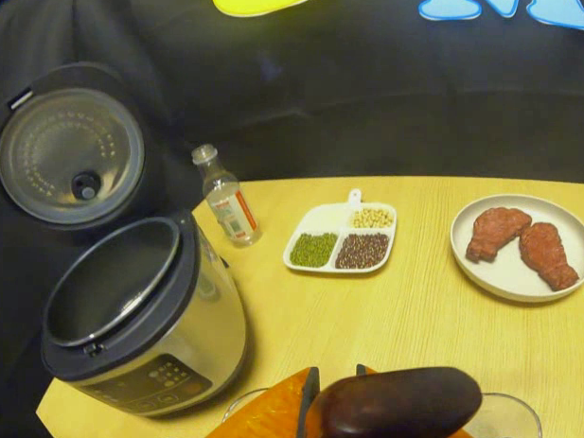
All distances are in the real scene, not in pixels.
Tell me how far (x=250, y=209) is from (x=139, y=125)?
0.260 m

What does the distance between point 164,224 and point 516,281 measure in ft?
1.493

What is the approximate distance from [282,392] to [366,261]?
0.319 meters

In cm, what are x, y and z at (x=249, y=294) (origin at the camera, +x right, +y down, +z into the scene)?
(-6.5, 12.5, 43.7)

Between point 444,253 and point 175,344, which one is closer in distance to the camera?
point 175,344

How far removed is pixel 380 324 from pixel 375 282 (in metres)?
0.076

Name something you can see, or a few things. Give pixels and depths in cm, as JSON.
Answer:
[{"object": "rice cooker", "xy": [146, 324], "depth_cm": 20.9}]

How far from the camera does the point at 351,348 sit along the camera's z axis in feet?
1.005

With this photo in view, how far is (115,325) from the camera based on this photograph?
20.5 cm

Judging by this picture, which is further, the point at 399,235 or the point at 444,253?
the point at 399,235

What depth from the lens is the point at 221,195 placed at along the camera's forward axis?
489 millimetres

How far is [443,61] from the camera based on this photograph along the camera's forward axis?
487mm

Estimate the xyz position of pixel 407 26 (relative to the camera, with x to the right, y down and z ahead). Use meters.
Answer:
(0.207, -0.450, 0.464)

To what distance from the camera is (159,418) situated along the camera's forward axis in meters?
0.285

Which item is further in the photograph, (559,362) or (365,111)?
(365,111)

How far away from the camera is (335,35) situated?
52.4cm

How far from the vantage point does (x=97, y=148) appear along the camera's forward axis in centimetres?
33.0

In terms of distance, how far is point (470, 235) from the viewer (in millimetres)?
407
